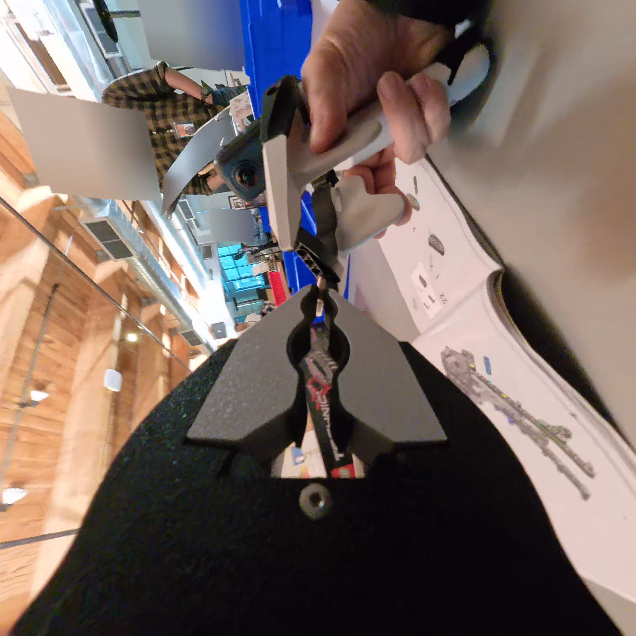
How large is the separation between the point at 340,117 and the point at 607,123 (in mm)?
112

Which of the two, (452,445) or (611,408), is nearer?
(452,445)

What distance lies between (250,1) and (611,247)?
757 mm

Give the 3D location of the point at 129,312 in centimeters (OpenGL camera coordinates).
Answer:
(-338.0, 10.4, -479.0)

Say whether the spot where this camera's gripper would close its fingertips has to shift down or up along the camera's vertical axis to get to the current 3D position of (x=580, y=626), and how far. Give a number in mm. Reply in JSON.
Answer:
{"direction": "down", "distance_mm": 60}

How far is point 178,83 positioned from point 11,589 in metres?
3.975

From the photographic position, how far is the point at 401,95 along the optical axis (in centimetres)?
14.6

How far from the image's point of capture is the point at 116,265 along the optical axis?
4246mm

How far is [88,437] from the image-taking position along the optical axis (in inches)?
115.15

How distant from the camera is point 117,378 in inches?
132.37

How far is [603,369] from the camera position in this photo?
0.133 m

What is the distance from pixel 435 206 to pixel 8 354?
10.867 feet

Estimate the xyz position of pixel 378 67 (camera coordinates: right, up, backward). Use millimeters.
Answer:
(36, 148, -158)

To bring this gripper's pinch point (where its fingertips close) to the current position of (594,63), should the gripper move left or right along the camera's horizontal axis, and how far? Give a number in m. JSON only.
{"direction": "right", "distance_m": 0.114}

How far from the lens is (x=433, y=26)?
15.2 cm

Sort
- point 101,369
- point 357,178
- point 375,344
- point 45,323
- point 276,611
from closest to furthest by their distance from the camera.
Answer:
1. point 276,611
2. point 375,344
3. point 357,178
4. point 45,323
5. point 101,369

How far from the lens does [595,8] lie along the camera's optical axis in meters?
0.106

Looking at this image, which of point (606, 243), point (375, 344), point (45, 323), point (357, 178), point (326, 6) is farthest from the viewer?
point (45, 323)

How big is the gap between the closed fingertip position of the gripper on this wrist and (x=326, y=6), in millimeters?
446

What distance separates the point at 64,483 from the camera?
2.692 meters

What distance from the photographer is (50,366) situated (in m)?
2.983

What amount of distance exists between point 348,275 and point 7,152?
15.538 ft

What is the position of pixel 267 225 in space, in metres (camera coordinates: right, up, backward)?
(-0.622, 1.152, -3.308)

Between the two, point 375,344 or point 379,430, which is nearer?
point 379,430

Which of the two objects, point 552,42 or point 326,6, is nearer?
point 552,42

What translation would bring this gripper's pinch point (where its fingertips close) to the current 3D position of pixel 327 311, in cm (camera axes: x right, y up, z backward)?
(0.4, -1.1, 3.2)

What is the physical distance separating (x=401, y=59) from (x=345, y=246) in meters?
0.114
